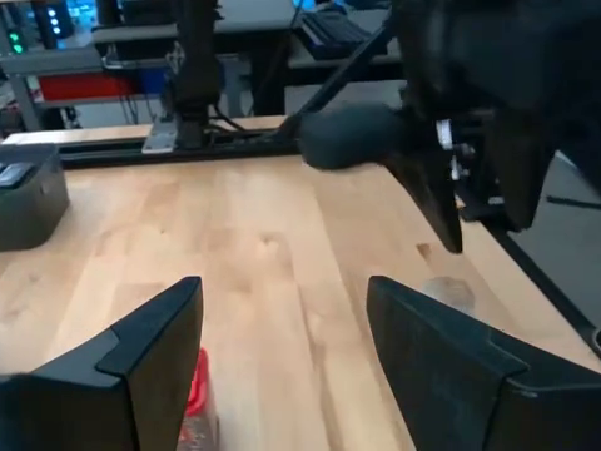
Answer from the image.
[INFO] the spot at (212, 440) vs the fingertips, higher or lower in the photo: Lower.
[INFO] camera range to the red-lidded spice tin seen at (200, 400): 9 in.
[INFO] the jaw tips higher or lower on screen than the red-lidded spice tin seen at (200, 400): Higher.
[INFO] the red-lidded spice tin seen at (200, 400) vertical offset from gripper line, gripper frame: 5 in down.
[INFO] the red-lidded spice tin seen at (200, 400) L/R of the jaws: Left.
